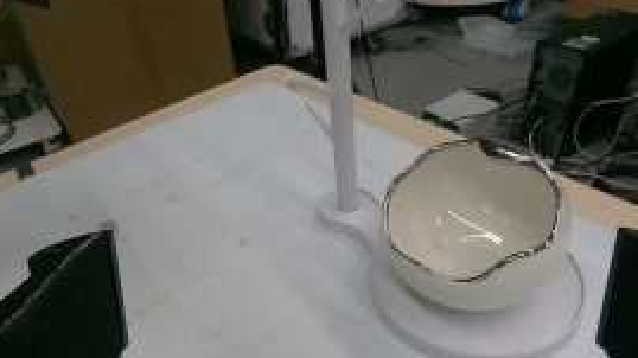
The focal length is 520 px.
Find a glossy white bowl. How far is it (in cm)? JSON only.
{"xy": [475, 205], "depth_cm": 41.1}
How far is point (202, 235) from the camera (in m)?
0.52
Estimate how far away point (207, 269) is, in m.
0.48
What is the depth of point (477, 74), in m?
2.26
